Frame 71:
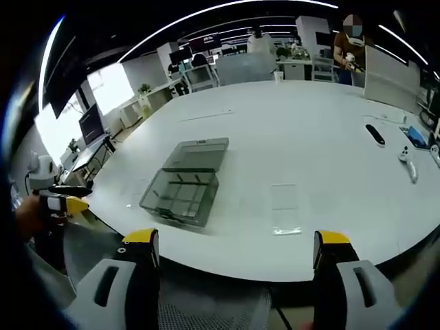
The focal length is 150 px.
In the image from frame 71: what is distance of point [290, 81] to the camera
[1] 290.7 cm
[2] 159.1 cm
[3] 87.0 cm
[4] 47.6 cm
3
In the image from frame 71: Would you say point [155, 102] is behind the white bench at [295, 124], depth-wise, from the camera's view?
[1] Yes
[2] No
1
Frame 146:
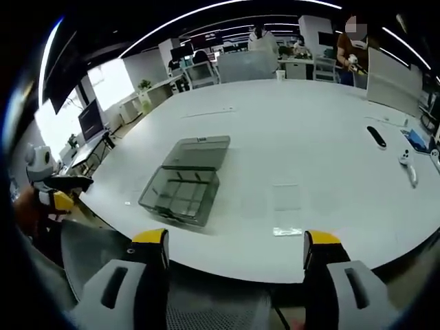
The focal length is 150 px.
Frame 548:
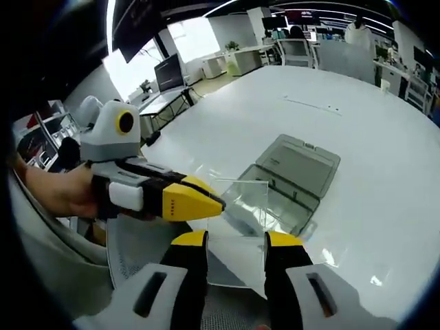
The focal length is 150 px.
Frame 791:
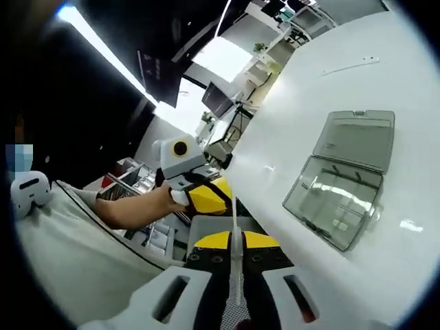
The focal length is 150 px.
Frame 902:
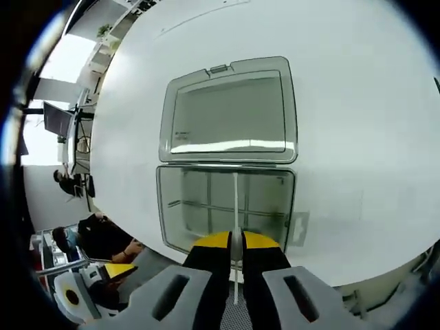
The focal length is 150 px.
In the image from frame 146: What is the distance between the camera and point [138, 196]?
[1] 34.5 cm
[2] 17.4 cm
1
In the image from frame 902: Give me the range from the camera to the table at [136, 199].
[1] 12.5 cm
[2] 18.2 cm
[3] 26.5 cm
3
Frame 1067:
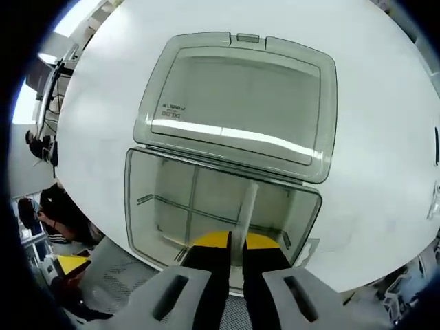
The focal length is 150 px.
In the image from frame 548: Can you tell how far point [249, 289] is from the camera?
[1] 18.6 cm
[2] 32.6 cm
1
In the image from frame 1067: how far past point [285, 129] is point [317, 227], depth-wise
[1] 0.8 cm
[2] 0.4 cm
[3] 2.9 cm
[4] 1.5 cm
3
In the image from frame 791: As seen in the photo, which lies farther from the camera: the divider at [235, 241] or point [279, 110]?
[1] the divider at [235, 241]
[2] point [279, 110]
2
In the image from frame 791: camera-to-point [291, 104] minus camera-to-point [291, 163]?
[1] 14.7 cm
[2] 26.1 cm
1
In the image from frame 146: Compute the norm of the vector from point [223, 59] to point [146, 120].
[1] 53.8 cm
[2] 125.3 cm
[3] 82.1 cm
3
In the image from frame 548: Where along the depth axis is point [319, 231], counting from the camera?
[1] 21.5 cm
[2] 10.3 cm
1
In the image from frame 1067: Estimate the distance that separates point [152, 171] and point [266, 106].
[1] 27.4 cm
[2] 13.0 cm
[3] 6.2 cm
2
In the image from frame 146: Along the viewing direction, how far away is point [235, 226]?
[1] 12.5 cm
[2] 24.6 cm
2
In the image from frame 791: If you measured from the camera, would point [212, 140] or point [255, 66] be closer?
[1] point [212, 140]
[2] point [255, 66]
1
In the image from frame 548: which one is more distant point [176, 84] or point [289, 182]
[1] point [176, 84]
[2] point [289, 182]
1
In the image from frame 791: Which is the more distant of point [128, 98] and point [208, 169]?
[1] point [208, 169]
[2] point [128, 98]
2
